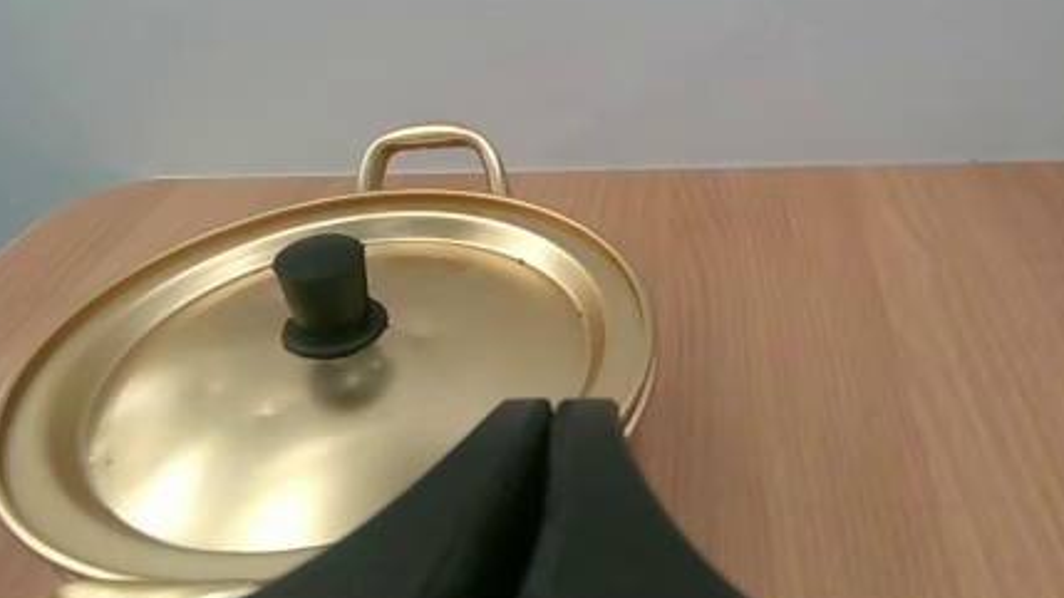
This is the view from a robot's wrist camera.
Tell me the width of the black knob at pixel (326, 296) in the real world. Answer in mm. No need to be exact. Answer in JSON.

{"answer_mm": 20}

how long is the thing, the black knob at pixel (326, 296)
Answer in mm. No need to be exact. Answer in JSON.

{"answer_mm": 32}

